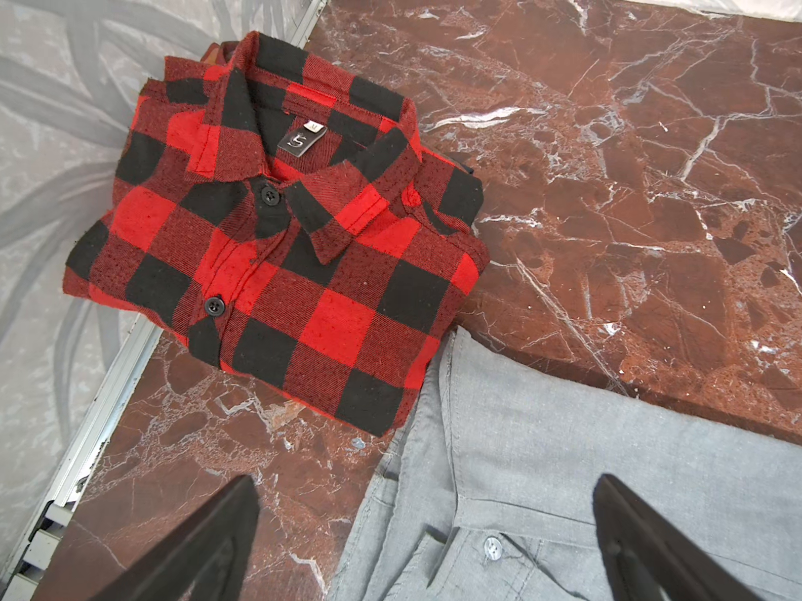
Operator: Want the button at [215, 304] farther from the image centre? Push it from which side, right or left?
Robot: right
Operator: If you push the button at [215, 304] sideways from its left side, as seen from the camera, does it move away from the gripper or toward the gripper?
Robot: toward the gripper
